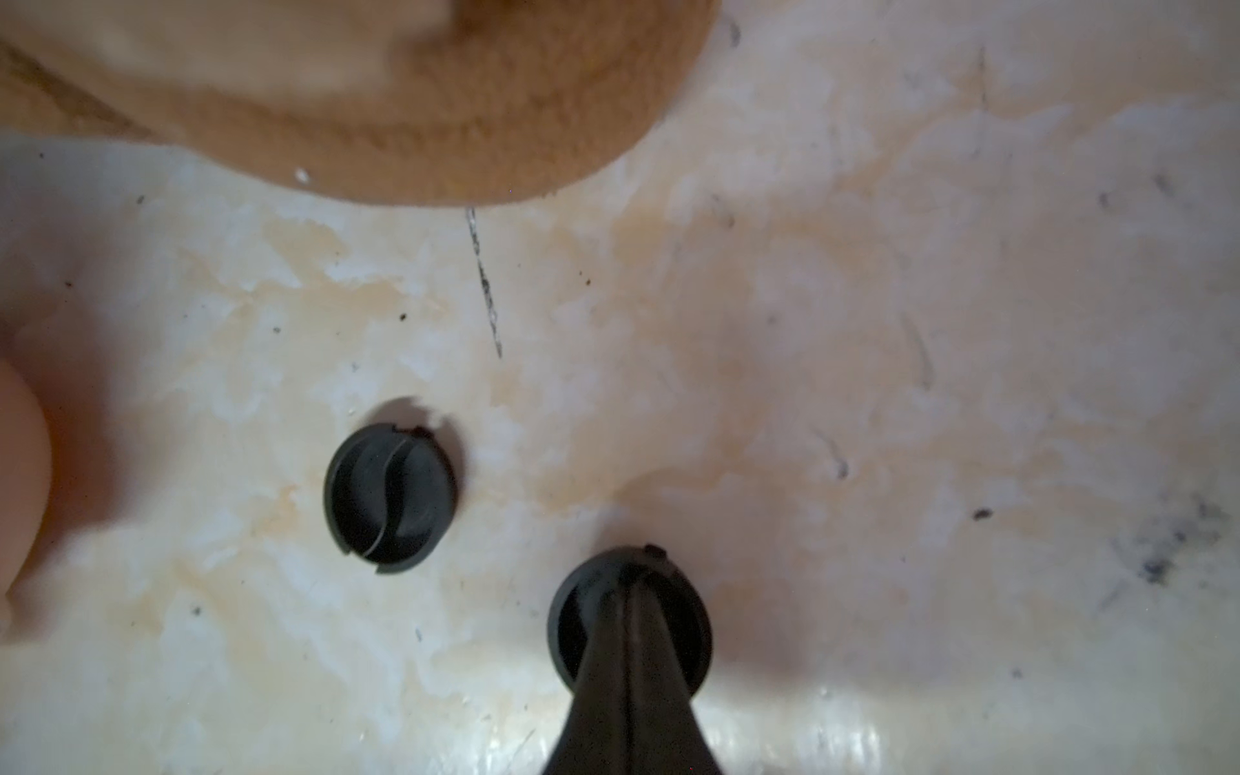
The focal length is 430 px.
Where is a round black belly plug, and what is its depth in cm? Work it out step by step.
Position in the image: (389, 488)
Edge pixels: (324, 498), (456, 498)
Apparent size = 456 - 324 = 132 px
Physical size: about 3.7 cm
Distance from the camera = focal length * physical size / apparent size = 430 * 3.7 / 132 = 12.1 cm
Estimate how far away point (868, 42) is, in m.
0.11
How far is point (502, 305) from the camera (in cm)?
12.1
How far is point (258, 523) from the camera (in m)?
0.13
